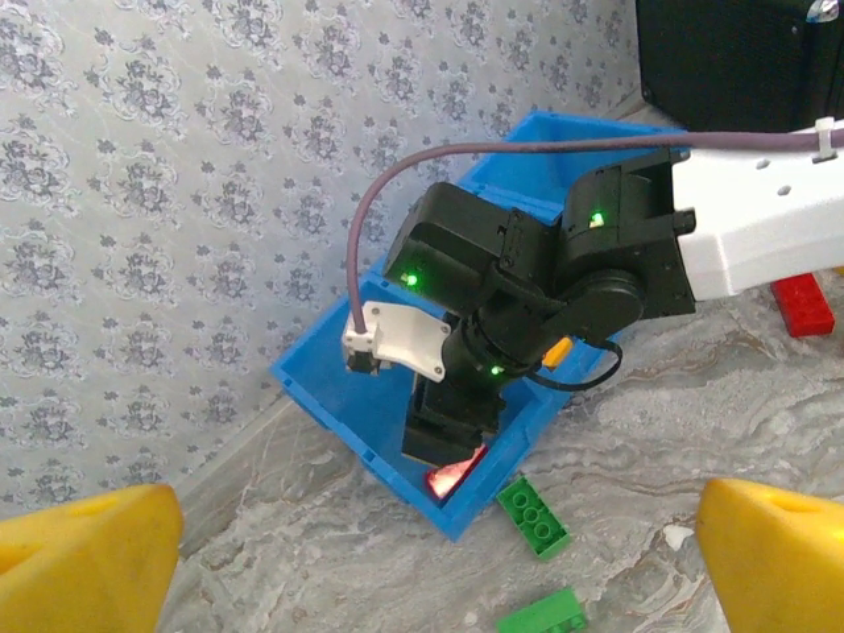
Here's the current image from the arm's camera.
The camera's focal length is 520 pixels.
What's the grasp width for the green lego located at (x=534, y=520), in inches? 1.2 inches
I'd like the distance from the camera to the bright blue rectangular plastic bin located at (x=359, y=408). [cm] 60.1 centimeters
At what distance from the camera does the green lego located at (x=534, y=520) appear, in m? 0.443 meters
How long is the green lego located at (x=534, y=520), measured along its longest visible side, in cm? 6.8 centimeters
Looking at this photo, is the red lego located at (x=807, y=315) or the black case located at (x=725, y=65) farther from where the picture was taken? the black case
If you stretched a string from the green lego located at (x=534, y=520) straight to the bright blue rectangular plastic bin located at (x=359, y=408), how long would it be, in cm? 24.3 centimeters
